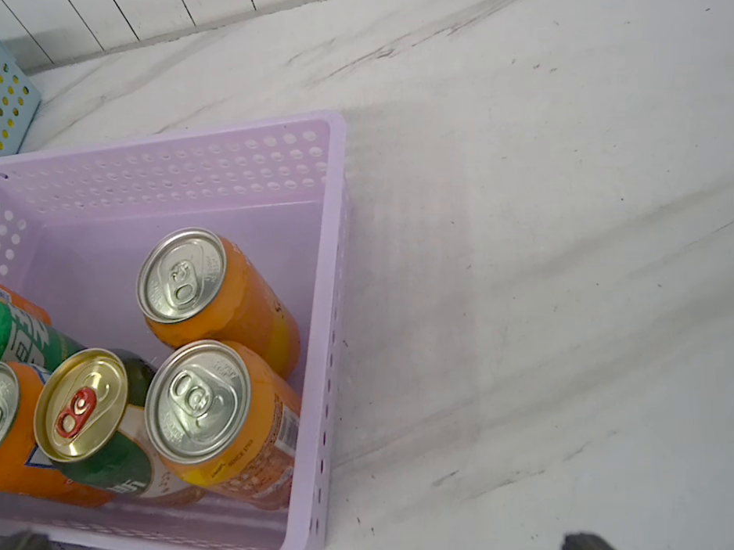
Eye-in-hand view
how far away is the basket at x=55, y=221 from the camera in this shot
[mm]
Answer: 498 millimeters
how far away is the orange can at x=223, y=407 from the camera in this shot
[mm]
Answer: 241 millimeters
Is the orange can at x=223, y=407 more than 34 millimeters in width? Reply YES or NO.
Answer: YES
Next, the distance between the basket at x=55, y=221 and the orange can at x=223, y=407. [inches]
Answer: 13.4 inches
